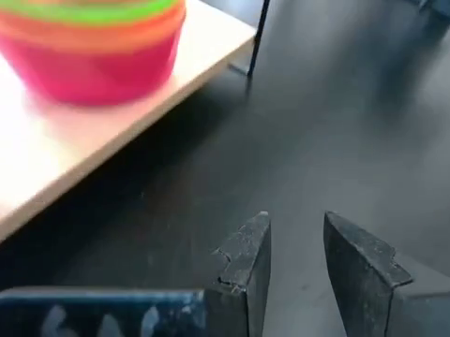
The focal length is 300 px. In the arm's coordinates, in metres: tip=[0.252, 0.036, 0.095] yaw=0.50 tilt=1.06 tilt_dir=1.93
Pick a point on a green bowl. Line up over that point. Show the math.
Green bowl: pixel (92, 14)
Spot straight below the gripper: (247, 307)
Gap right in the picture ≈ -0.101 m
Gap up in the picture ≈ 0.093 m
Picture right, in the arm's axes = (cos(yaw), sin(yaw)) = (cos(0.50), sin(0.50)) = (0.878, 0.479)
Picture up, in the arm's axes = (-sin(yaw), cos(yaw)) = (-0.479, 0.878)
Move = gap right × picture right + gap up × picture up = -0.101 × (0.878, 0.479) + 0.093 × (-0.479, 0.878) = (-0.133, 0.033) m
Goal = tip + move = (0.252, 0.036) + (-0.133, 0.033) = (0.119, 0.069) m
Distance to move = √((-0.133)² + 0.033²) = 0.137 m
Lined up before moving (within 0.02 m)? 0.137 ≥ 0.02, so no
